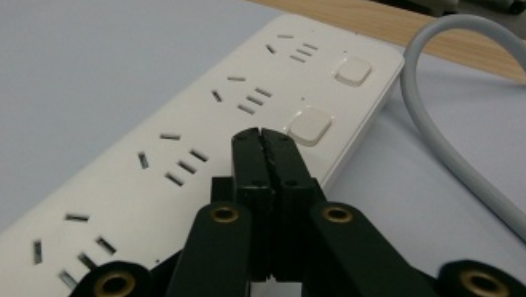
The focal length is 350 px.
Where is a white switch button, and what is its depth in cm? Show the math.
Pixel: (308, 128)
Endpoints: (296, 116), (322, 135)
Size in the image = √((322 − 296)² + (135 − 116)²) = 32 px
Physical size ≈ 1.2 cm
Distance from the camera = focal length × physical size ÷ size in the image = 350 × 1.2 ÷ 32 = 13.1 cm
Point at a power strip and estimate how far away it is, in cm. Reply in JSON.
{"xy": [303, 82], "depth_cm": 14.7}
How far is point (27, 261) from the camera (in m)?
0.10
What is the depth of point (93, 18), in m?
0.24
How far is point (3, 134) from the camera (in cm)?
16.8
